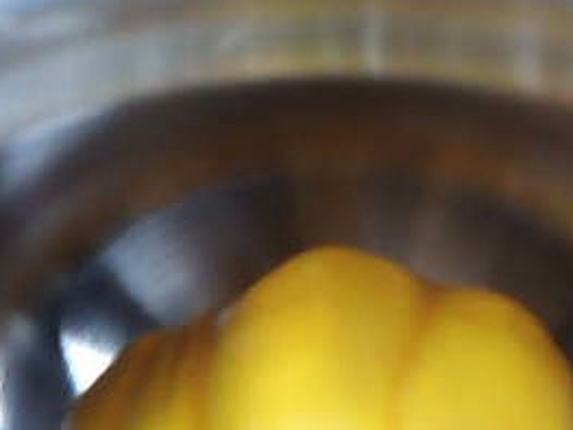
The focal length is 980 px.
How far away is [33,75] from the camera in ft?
0.45

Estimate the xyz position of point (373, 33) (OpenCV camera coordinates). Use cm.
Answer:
(1.2, -2.4, 13.7)

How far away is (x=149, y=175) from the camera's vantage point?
15.5cm

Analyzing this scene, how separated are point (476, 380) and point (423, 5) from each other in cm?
6.2

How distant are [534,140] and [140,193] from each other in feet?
0.20

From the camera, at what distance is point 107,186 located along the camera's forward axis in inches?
6.05

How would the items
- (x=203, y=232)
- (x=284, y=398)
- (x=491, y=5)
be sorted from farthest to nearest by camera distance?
1. (x=203, y=232)
2. (x=491, y=5)
3. (x=284, y=398)

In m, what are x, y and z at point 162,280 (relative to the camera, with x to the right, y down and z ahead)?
(-0.020, 0.011, 0.162)

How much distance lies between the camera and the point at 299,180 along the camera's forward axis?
158 millimetres

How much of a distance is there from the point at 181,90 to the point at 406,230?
0.136 ft

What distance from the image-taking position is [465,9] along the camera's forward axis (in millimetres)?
131

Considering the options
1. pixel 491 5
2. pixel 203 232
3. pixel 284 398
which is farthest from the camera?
pixel 203 232

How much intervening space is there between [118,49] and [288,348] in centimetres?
6.3

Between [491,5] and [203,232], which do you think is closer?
[491,5]

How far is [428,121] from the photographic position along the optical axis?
0.466 ft

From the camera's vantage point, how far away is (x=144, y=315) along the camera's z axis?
0.16m

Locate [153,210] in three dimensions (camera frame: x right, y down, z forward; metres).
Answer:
(-0.021, -0.001, 0.159)

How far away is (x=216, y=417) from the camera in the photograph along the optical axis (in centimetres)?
9.0

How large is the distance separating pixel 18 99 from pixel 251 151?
35 mm

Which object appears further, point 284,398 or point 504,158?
point 504,158

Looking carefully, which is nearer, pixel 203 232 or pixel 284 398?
pixel 284 398

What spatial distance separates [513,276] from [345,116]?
0.04m

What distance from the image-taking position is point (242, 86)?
5.75 inches
